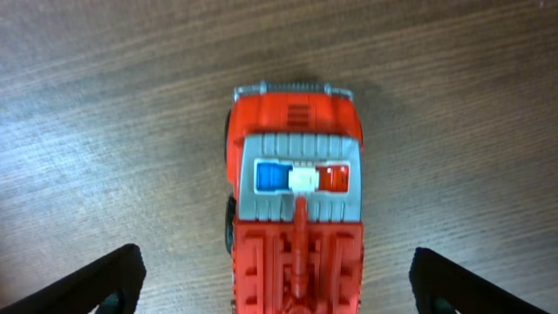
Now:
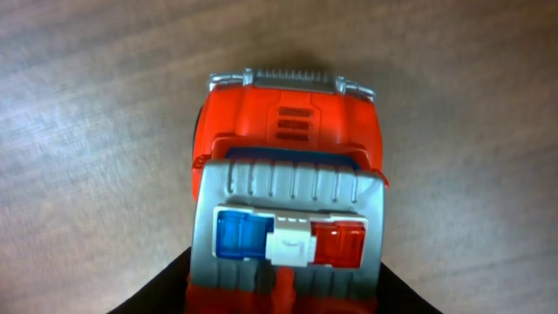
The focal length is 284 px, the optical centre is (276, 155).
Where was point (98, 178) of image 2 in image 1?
[127, 189]
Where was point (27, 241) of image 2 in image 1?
[61, 240]
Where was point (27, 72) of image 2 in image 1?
[82, 106]
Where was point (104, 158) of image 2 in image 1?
[133, 173]
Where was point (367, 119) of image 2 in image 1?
moved
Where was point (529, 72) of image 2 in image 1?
[456, 120]
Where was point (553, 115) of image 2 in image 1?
[475, 152]
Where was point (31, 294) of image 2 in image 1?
hidden
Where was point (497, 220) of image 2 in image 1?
[441, 232]
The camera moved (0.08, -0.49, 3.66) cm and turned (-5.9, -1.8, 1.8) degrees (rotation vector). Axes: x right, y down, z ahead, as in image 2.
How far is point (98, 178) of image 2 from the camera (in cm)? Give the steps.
Same point in image 1: (127, 189)
Lens distortion: small
Corrected for the turn = (127, 189) rotated by (5.9, 1.8, -1.8) degrees = (140, 164)
Disparity in x = 140 - 98 = 42 px
Pixels from centre = 140 - 276 = -136 px
Depth = (focal length * move right - pixels from centre * move ahead) / disparity = (284 * 0.08 - (-136) * 3.66) / 42 = (22.72 - (-497.76)) / 42 = 520.48 / 42 = 12.4 cm
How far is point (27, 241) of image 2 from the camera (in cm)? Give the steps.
Same point in image 1: (61, 240)
Lens distortion: small
Corrected for the turn = (61, 240) rotated by (5.9, 1.8, -1.8) degrees = (82, 214)
Disparity in x = 82 - 27 = 55 px
Pixels from centre = 82 - 276 = -194 px
Depth = (focal length * move right - pixels from centre * move ahead) / disparity = (284 * 0.08 - (-194) * 3.66) / 55 = (22.72 - (-710.04)) / 55 = 732.76 / 55 = 13.3 cm
